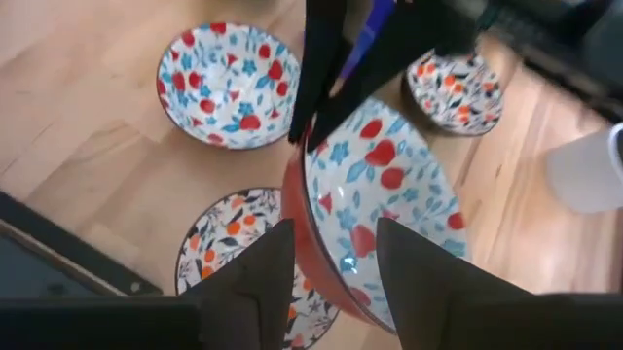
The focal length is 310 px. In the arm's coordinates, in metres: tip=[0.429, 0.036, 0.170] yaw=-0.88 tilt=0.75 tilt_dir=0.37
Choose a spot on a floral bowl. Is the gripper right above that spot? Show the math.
Floral bowl: pixel (384, 210)
Going straight down, the gripper lands at: (323, 238)
Gap right in the image: about 0.056 m
Gap up in the image: about 0.027 m
Image right, in the arm's axes = (cos(yaw), sin(yaw)) = (cos(-0.88), sin(-0.88)) = (0.637, -0.771)
Image up, in the arm's axes = (-sin(yaw), cos(yaw)) = (0.771, 0.637)
Move = gap right * image right + gap up * image up = 0.056 * (0.637, -0.771) + 0.027 * (0.771, 0.637) = (0.056, -0.026) m
New position = tip + move = (0.429, 0.036) + (0.056, -0.026) = (0.485, 0.010) m
Distance to move = sqrt(0.056^2 + (-0.026)^2) = 0.062 m
Lined up (within 0.02 m)? 0.062 >= 0.02, so no
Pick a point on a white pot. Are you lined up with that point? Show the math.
White pot: pixel (586, 172)
Going straight down, the gripper lands at: (323, 238)
Gap right in the image: about 0.364 m
Gap up in the image: about 0.109 m
Image right, in the arm's axes = (cos(yaw), sin(yaw)) = (cos(-0.88), sin(-0.88)) = (0.637, -0.771)
Image up, in the arm's axes = (-sin(yaw), cos(yaw)) = (0.771, 0.637)
Move = gap right * image right + gap up * image up = 0.364 * (0.637, -0.771) + 0.109 * (0.771, 0.637) = (0.316, -0.211) m
New position = tip + move = (0.429, 0.036) + (0.316, -0.211) = (0.745, -0.175) m
Distance to move = sqrt(0.316^2 + (-0.211)^2) = 0.380 m
Lined up (within 0.02 m)? 0.380 >= 0.02, so no
